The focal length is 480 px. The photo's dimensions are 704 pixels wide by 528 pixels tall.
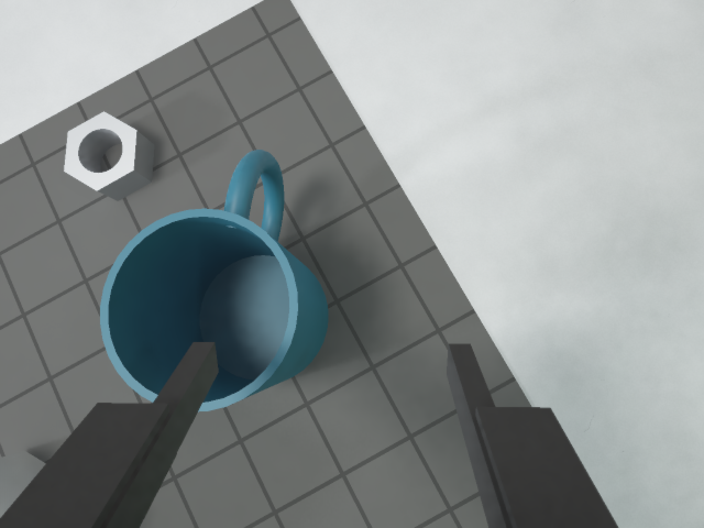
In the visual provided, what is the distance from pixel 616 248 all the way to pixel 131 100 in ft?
0.929

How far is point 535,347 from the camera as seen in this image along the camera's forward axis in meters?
0.247

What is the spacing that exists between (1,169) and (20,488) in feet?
0.582

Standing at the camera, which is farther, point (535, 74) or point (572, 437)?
point (535, 74)

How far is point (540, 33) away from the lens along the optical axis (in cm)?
27.2

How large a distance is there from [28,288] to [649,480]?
1.118 feet

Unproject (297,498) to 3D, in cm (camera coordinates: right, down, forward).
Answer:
(-2.8, 11.9, 24.3)

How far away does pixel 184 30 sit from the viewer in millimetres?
288

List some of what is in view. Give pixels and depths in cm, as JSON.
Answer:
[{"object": "mug", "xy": [215, 295], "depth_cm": 25.8}, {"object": "nut", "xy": [95, 147], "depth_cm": 27.0}]

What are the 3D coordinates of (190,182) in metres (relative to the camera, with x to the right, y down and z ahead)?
(-0.091, -0.046, 0.273)

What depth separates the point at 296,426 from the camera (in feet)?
0.816

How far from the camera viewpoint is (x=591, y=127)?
0.262 m

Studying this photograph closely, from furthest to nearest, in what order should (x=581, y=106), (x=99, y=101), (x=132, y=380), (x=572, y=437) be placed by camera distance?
1. (x=99, y=101)
2. (x=581, y=106)
3. (x=572, y=437)
4. (x=132, y=380)

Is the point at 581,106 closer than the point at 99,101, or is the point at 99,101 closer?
the point at 581,106

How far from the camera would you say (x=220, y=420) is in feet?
0.826

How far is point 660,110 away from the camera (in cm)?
26.0

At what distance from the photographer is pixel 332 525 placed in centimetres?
24.0

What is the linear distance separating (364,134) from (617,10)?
0.158 meters
